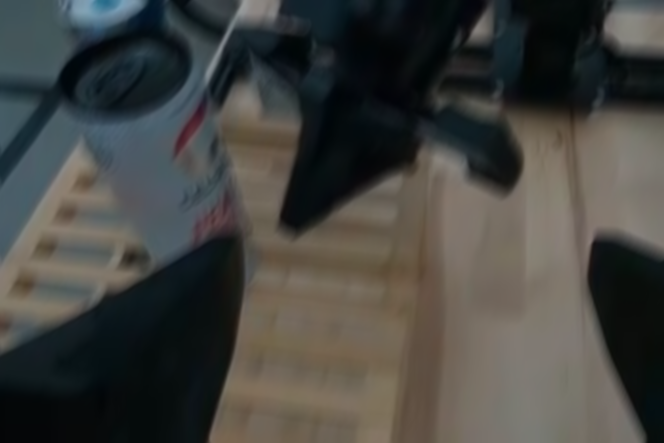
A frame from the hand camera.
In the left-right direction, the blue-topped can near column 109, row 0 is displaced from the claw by 150 mm left.
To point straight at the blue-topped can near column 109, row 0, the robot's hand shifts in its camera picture up.
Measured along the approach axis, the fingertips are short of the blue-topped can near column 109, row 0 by 236 mm.
